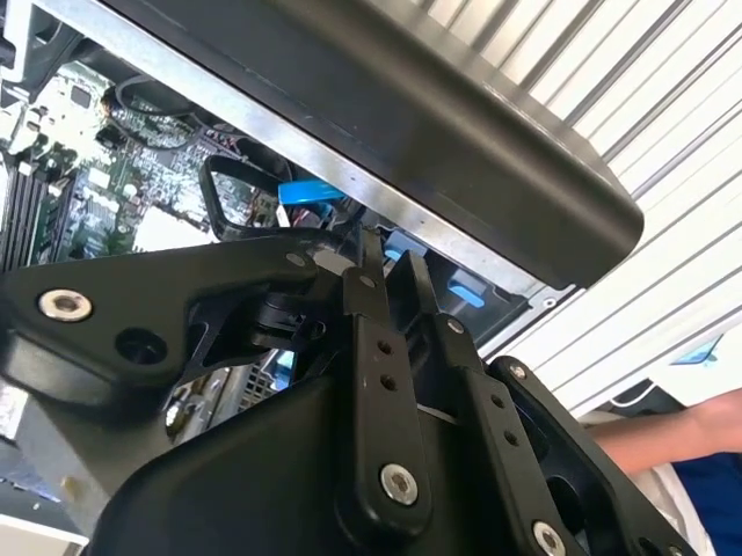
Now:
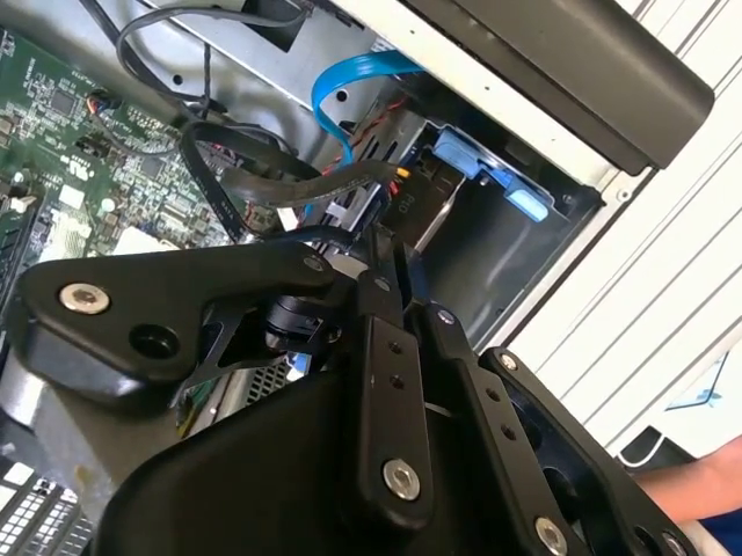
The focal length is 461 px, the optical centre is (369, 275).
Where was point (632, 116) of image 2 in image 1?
[558, 247]
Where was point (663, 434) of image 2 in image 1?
[655, 383]
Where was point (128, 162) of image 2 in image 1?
[144, 151]
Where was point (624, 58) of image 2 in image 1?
[554, 200]
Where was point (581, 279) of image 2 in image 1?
hidden
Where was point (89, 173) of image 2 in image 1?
[112, 159]
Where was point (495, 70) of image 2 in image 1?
[430, 208]
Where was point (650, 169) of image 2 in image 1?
[574, 286]
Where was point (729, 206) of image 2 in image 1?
[739, 217]
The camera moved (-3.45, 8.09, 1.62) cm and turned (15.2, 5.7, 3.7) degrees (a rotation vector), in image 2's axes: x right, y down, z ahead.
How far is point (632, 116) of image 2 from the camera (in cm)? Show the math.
Same point in image 1: (558, 247)
Lens distortion: small
Without the rotation = (558, 247) rotated by (-15.2, -5.7, -3.7) degrees = (510, 359)
Shift in y = 359 − 116 = 243 px
Pixels from centre = 359 − 275 = 84 px
Depth = (focal length × move down − pixels from centre × move ahead) ÷ shift = (461 × 8.09 − 84 × 1.62) ÷ 243 = (3729.49 − 136.08) ÷ 243 = 3593.41 ÷ 243 = 14.8 cm
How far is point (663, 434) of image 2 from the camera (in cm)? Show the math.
Same point in image 1: (655, 383)
Lens distortion: small
Without the rotation = (655, 383) rotated by (-15.2, -5.7, -3.7) degrees = (629, 494)
Shift in y = 494 − 434 = 60 px
Pixels from centre = 494 − 275 = 219 px
Depth = (focal length × move down − pixels from centre × move ahead) ÷ shift = (461 × 8.09 − 219 × 1.62) ÷ 60 = (3729.49 − 354.78) ÷ 60 = 3374.71 ÷ 60 = 56.2 cm
